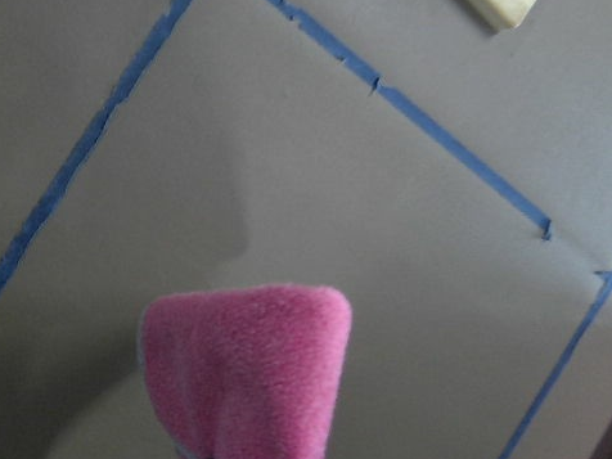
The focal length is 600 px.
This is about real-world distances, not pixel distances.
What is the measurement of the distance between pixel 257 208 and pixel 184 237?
0.162 ft

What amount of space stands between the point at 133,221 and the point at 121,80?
0.263ft

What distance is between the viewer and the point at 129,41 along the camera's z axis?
328 millimetres

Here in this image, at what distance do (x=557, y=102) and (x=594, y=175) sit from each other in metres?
0.067

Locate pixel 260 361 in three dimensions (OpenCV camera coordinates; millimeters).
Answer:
(-16, 47, 212)

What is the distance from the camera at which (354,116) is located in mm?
385

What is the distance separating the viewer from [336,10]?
0.367m

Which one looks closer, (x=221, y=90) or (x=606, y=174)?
(x=221, y=90)

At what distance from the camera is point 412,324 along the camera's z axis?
41.9 cm

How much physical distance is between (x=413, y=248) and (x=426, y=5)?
0.520ft

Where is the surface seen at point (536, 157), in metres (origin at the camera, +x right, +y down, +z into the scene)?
(0.165, -0.052, 0.437)

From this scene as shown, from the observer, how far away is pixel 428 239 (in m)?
0.416

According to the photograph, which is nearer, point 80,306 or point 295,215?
point 80,306

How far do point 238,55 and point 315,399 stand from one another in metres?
0.220

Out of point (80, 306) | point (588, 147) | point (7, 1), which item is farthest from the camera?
point (588, 147)

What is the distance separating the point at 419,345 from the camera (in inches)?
16.67

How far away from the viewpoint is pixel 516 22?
0.404 m

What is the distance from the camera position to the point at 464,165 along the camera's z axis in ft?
1.364

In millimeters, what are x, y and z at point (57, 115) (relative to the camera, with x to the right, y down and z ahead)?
(-137, -63, 321)

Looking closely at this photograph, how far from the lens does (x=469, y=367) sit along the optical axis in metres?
0.443

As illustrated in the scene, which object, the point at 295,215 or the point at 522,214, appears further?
the point at 522,214

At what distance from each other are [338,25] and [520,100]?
14.4 centimetres

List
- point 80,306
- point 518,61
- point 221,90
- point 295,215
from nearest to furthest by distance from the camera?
point 80,306
point 221,90
point 295,215
point 518,61
